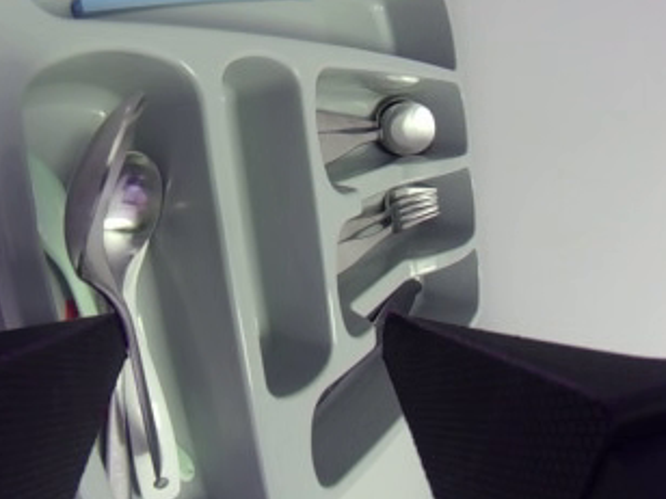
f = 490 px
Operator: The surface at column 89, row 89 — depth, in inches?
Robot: 5.2 in
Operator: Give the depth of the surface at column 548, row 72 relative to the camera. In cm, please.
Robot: 54.3 cm
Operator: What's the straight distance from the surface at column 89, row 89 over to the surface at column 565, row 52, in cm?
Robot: 57.2 cm
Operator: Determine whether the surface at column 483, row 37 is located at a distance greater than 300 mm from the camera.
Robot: yes
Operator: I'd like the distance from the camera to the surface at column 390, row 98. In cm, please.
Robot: 35.4 cm
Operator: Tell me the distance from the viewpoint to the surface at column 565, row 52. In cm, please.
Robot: 52.7 cm
